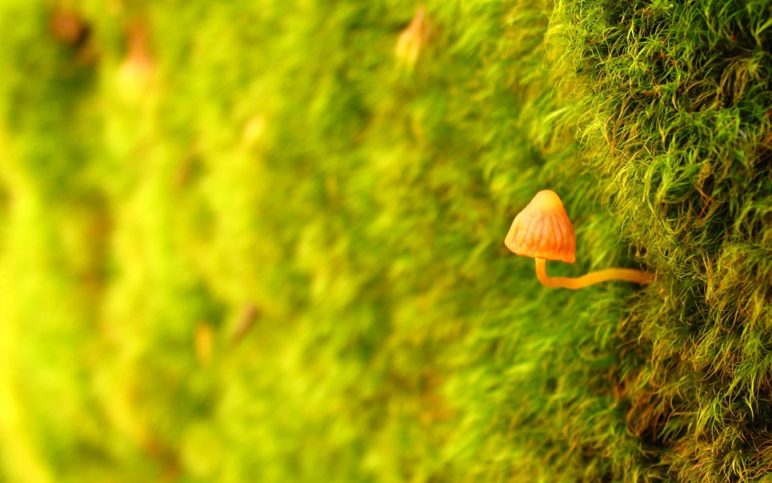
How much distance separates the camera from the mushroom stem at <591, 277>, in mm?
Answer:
About 115 mm from the camera.
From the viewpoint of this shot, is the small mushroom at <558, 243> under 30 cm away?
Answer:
Yes.
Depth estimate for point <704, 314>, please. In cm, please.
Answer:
The depth is 11 cm.
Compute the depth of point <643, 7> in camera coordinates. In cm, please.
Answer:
Estimated at 10 cm.
